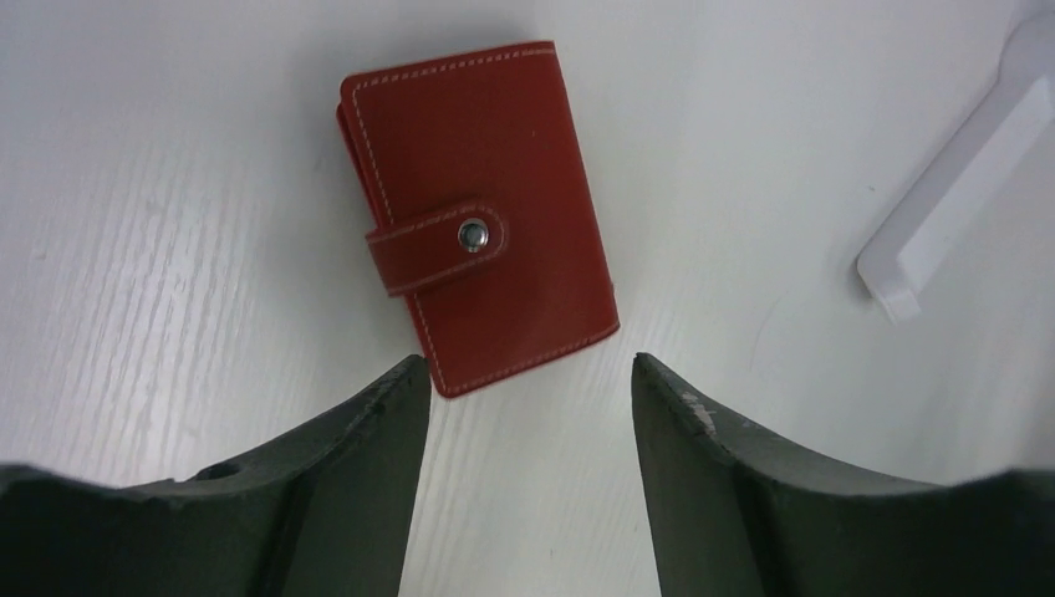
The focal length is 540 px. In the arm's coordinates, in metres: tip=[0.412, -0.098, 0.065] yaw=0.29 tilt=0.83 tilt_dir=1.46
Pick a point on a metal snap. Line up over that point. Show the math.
Metal snap: pixel (474, 229)
Where the gripper would land: (491, 344)
Error right in the picture ≈ -0.006 m
Error up in the picture ≈ 0.038 m
Picture right, in the arm's axes = (cos(yaw), sin(yaw)) = (cos(0.29), sin(0.29)) = (0.958, 0.286)
Picture up, in the arm's axes = (-sin(yaw), cos(yaw)) = (-0.286, 0.958)
Move = error right × picture right + error up × picture up = -0.006 × (0.958, 0.286) + 0.038 × (-0.286, 0.958) = (-0.017, 0.035) m
New position = tip + move = (0.412, -0.098) + (-0.017, 0.035) = (0.395, -0.063) m
Length of the move = √((-0.017)² + 0.035²) = 0.039 m
Lined up before the move (within 0.02 m)? 0.039 ≥ 0.02, so no
